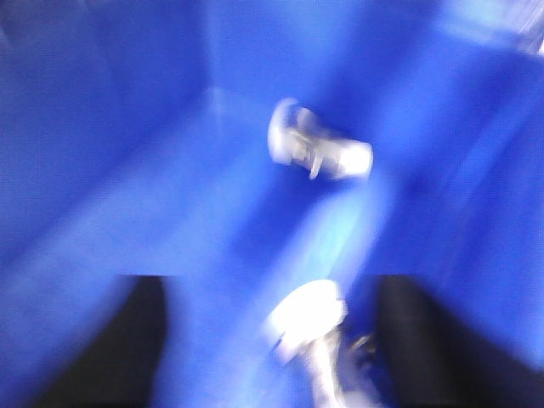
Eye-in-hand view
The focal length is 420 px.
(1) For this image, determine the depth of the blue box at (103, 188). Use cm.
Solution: 36.6
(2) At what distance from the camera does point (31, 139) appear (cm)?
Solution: 28.6
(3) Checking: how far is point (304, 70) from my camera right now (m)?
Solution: 0.390
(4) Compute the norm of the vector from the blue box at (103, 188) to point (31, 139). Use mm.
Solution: 88
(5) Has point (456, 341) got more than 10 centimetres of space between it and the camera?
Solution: no
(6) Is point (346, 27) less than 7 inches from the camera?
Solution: no
